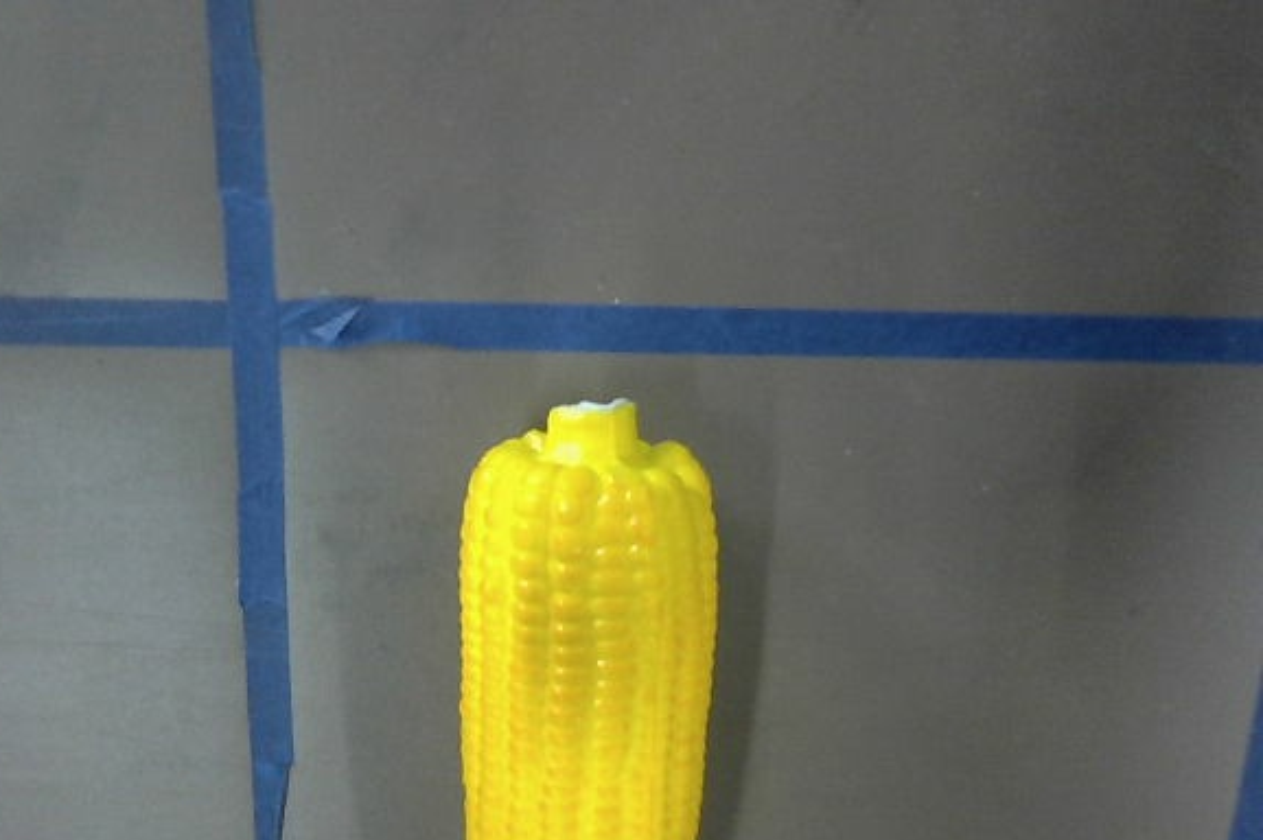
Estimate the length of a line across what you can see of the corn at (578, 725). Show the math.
Physical size ≈ 4.8 cm
Opposite edges: (462, 725), (705, 725)
Size in pixels = 705 − 462 = 243 px
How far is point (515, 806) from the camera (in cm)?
19.6
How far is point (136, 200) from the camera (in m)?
0.20
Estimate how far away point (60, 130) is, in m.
0.20
